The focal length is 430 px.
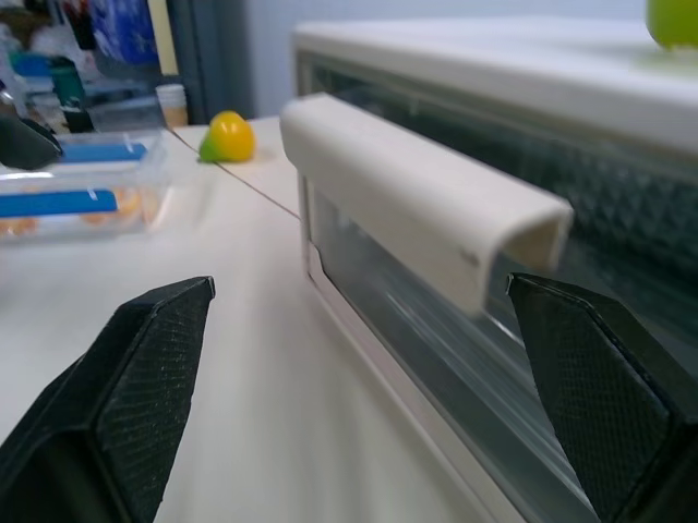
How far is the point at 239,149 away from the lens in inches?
23.31

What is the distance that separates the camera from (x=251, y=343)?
28.9 centimetres

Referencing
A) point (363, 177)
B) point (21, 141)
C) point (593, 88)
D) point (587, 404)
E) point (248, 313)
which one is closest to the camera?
point (587, 404)

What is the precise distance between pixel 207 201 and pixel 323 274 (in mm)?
264

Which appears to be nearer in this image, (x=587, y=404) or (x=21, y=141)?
(x=587, y=404)

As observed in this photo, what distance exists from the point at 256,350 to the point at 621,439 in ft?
0.80

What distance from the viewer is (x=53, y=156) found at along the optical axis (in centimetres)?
24.4

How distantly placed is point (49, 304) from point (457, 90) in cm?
33.7

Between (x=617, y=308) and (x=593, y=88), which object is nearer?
(x=617, y=308)

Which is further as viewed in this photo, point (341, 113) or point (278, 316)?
point (278, 316)

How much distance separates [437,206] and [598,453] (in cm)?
6.1

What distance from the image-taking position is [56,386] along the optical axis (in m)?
0.06

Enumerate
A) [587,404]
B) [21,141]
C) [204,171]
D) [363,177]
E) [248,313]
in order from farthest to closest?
[204,171] → [248,313] → [21,141] → [363,177] → [587,404]

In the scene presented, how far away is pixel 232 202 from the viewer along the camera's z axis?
0.49 metres

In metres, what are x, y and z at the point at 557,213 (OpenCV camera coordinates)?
(0.048, -0.011, 0.097)

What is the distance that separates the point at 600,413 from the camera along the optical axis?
67 millimetres

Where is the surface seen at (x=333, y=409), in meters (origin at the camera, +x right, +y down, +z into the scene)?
(-0.006, 0.085, 0.245)

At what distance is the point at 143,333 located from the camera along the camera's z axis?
6.7 centimetres

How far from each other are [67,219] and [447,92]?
404 mm

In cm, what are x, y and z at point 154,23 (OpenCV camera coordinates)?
(-45.6, -57.0, 103.0)

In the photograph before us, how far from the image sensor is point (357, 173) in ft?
0.46

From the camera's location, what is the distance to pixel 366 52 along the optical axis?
185 millimetres

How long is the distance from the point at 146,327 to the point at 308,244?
8.91 inches
